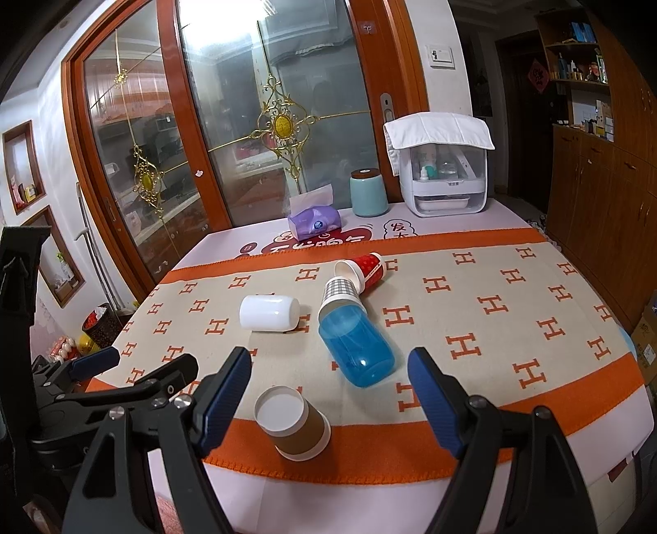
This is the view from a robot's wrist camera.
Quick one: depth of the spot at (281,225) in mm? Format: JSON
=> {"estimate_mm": 831}
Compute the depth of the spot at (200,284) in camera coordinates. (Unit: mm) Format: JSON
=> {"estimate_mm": 617}
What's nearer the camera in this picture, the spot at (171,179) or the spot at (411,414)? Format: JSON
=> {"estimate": "spot at (411,414)"}
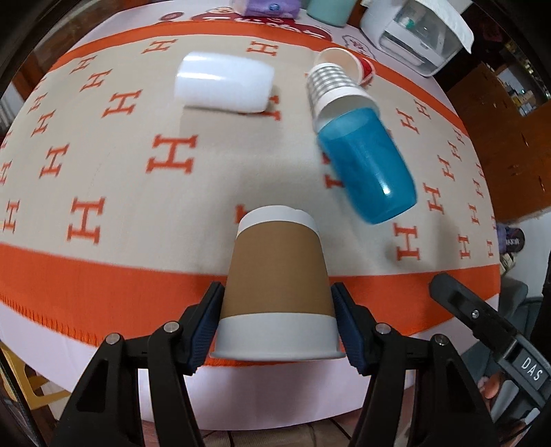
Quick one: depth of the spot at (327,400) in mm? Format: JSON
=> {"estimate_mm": 160}
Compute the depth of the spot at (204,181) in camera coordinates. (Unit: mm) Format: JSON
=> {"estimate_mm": 176}
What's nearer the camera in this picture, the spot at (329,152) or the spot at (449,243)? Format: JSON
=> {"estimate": "spot at (329,152)"}
